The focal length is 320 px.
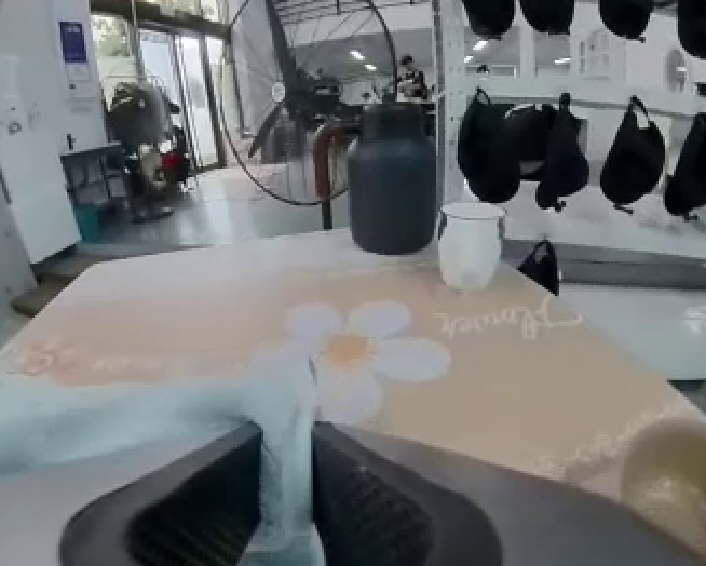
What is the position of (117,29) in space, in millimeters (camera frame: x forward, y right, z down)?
(2756, -2865, -3269)

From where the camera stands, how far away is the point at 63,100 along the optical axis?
2126 mm

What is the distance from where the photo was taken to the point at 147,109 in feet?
9.33

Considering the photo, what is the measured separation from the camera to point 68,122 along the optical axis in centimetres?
223.9

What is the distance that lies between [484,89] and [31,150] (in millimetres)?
3089

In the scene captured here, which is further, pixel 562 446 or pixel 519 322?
pixel 519 322

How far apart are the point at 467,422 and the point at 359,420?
8.0 centimetres

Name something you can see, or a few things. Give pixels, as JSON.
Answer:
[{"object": "towel", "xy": [100, 420]}]

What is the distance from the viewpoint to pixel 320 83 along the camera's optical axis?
3.161 ft

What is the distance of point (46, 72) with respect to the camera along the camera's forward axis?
1.77 meters

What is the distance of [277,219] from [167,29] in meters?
4.14

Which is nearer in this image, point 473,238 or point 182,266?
point 473,238

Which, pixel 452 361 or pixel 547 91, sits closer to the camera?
pixel 452 361

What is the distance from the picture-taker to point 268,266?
48.9 centimetres

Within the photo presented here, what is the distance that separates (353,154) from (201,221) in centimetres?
239.0

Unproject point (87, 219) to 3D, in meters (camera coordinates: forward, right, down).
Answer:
(2.283, -2.360, -0.559)

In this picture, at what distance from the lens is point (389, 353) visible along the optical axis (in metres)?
0.31

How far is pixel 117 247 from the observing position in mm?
2110
